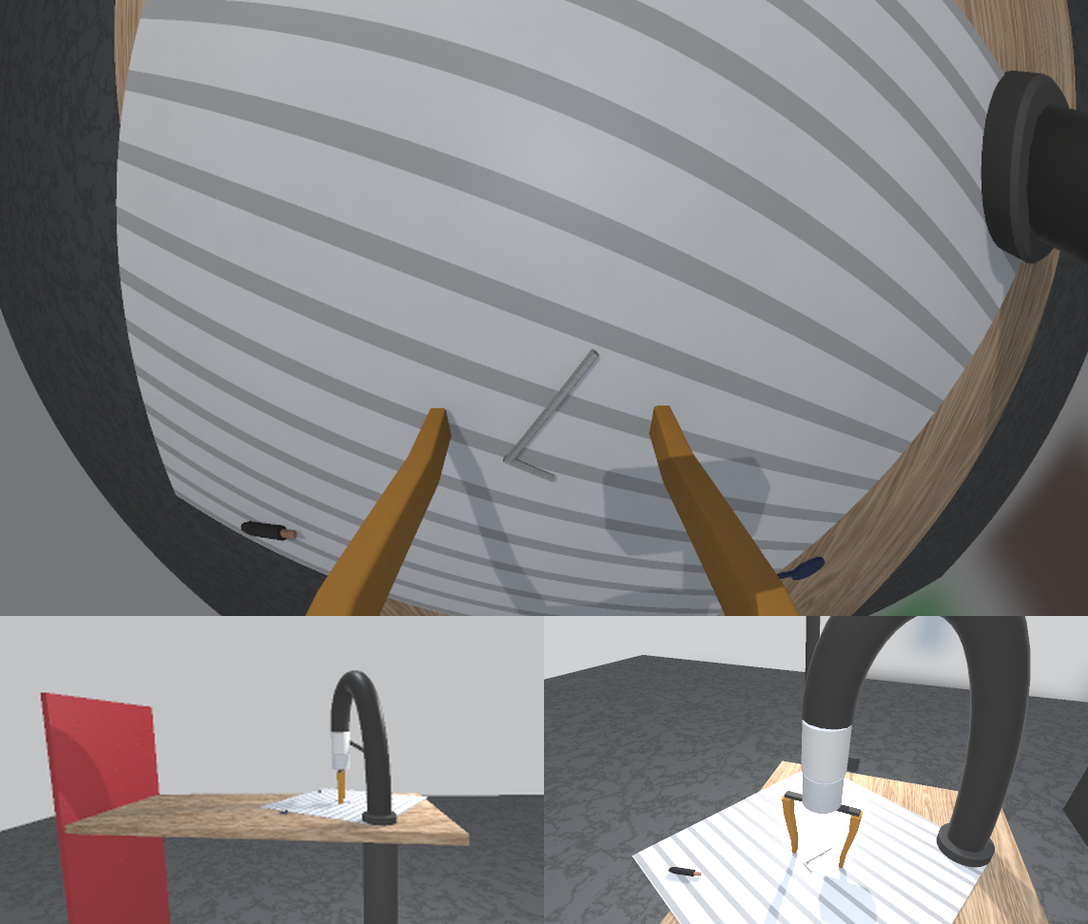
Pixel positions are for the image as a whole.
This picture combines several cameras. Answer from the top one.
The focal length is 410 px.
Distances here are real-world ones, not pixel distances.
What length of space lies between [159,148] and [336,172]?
0.287 feet

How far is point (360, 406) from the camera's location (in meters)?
0.146

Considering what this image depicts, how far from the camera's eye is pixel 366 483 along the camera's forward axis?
0.544 feet

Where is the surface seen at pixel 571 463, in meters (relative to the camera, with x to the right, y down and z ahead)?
(0.011, 0.062, 0.155)

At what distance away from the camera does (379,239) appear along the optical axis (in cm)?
11.7

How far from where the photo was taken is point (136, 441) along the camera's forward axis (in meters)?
1.490

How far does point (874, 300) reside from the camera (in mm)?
123

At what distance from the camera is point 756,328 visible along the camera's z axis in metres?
0.128

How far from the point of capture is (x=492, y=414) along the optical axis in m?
0.145

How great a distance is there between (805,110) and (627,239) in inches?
2.77

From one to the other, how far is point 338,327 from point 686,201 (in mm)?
120

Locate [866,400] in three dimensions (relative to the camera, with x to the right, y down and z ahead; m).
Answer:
(0.145, 0.041, 0.143)

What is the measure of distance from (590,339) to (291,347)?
0.110 meters

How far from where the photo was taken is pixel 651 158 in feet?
0.348

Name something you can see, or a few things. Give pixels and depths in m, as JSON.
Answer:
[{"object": "plug", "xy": [268, 530], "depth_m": 0.185}, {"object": "hex key", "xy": [544, 417], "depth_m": 0.141}]
